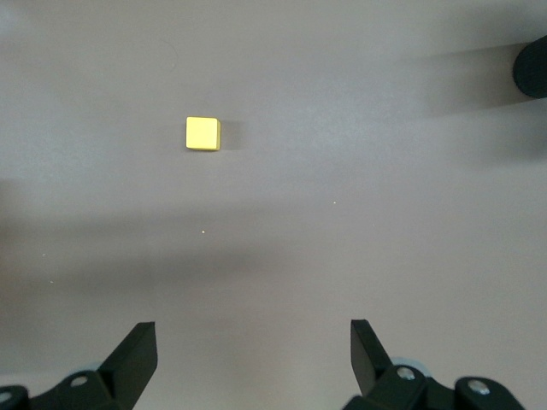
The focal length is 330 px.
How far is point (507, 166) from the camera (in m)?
0.582
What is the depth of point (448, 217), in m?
0.597
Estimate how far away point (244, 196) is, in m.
0.602
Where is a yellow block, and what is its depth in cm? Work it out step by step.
Pixel: (202, 130)
Opposite edges: (186, 133), (220, 133)
Size in the image = 220 - 186 = 34 px
True size: about 5.5 cm
Depth = focal length * true size / size in the image = 330 * 5.5 / 34 = 53.4 cm
